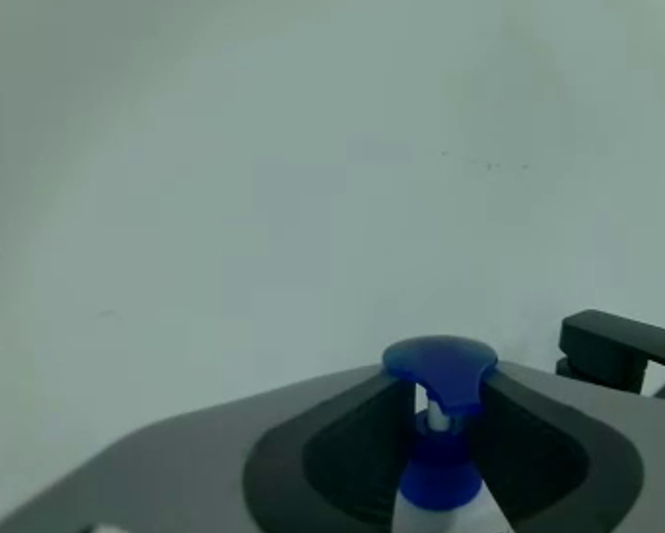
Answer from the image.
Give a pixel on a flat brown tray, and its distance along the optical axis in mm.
Can't see any flat brown tray.
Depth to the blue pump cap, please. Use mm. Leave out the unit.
97
